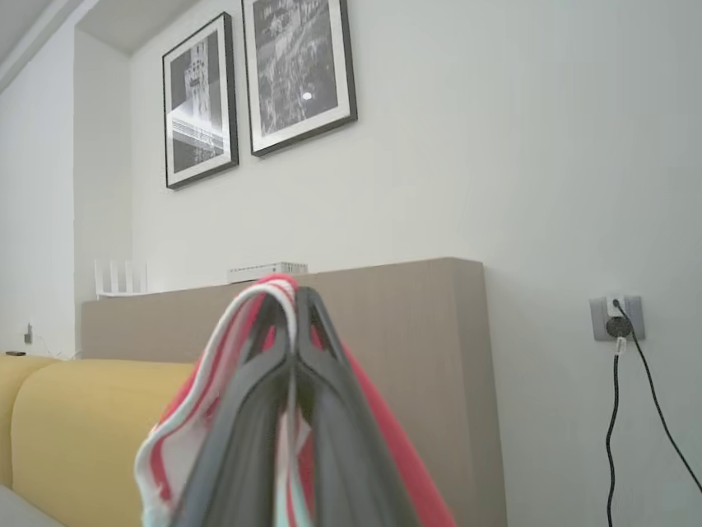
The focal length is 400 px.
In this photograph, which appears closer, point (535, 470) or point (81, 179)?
point (535, 470)

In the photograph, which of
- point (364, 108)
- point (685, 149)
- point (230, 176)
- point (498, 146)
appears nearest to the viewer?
point (685, 149)

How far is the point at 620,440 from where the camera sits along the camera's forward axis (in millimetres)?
931

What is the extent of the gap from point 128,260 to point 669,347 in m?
1.928

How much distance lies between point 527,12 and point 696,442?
3.481 feet

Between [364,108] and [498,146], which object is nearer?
[498,146]

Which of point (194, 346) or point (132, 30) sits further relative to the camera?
point (132, 30)

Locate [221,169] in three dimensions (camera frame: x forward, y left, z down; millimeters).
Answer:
(1575, 521, -383)

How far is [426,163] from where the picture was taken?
3.925 feet

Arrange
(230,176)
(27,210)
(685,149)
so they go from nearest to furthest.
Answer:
(685,149), (230,176), (27,210)

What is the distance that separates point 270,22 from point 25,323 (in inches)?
72.03

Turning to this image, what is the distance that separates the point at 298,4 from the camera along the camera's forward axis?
145.5 cm

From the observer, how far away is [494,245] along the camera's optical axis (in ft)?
3.579

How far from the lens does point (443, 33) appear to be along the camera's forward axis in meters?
1.206

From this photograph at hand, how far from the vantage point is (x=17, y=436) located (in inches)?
43.17

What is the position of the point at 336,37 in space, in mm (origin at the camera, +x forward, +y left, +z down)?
(1357, 51, -759)

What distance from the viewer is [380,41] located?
1306mm

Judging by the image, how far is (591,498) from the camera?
0.935 meters

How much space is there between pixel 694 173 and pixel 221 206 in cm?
139.9

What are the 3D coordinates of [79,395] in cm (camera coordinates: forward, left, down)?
(95.8, 71.5, 35.1)

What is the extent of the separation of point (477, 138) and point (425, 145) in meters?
0.141

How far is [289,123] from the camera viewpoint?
1417 mm

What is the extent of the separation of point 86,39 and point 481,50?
72.08 inches
